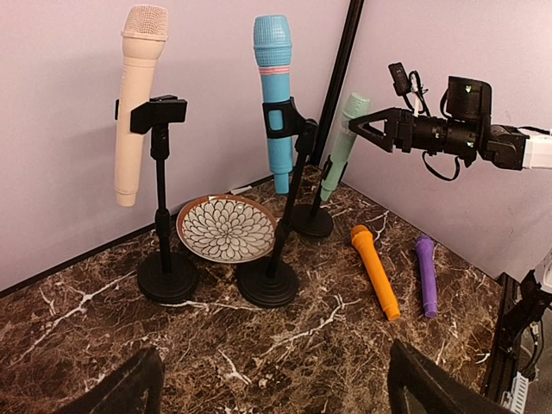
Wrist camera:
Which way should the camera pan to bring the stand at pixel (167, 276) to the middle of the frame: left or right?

Left

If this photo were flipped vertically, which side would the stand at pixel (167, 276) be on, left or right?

Left

